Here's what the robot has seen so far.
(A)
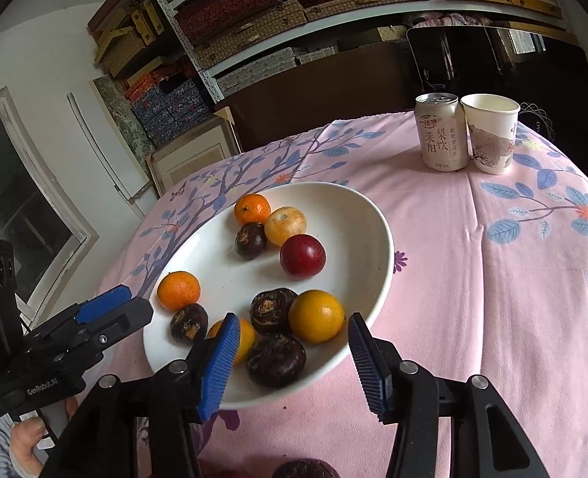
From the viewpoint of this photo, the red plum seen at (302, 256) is 20.5 centimeters away.
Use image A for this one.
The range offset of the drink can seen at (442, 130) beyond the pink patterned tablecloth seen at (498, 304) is 9.9 centimeters.
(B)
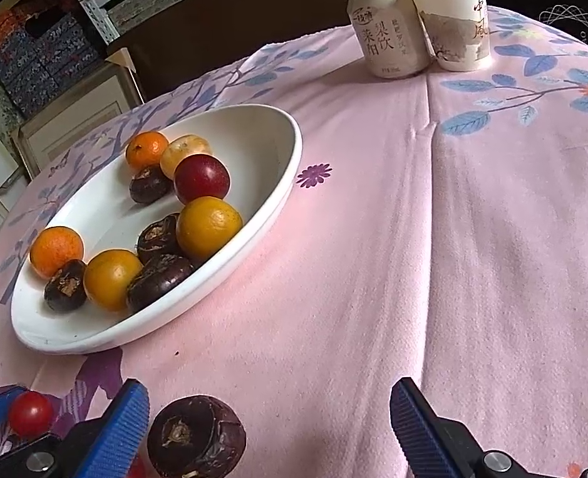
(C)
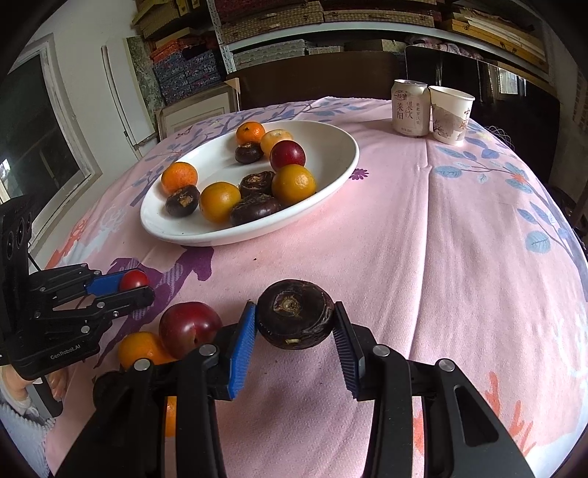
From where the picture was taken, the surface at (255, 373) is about 11.9 centimeters away.
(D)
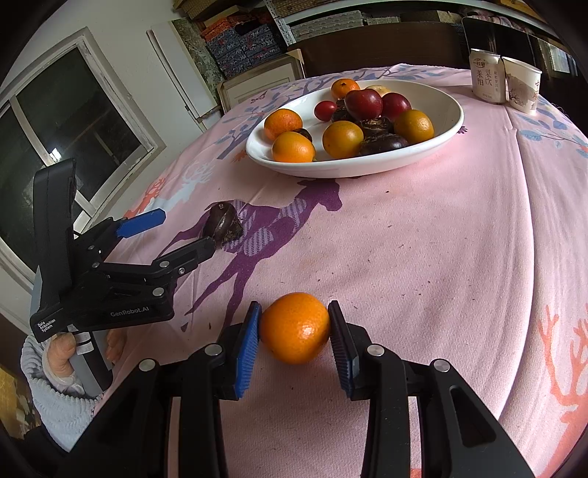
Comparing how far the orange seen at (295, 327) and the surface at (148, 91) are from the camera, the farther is the surface at (148, 91).
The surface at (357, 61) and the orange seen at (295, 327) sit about 124.7 centimeters from each other.
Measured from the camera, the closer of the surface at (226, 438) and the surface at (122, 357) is the surface at (226, 438).
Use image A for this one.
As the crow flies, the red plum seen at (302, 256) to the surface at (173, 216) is 40.5 centimeters.
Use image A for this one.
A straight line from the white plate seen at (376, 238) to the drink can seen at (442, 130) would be 16.1 centimeters long.
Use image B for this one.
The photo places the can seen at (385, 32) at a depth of 30.5 centimeters.
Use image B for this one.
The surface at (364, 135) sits 27.8 centimeters from the camera.
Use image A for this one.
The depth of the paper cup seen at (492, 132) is 19.0 centimeters.
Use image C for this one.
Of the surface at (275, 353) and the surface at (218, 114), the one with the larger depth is the surface at (218, 114).
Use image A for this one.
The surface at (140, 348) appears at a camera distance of 24.8 centimeters.
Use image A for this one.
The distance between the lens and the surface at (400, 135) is 36.9 centimeters.
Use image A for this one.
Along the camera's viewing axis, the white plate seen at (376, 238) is 20.1 centimeters out.
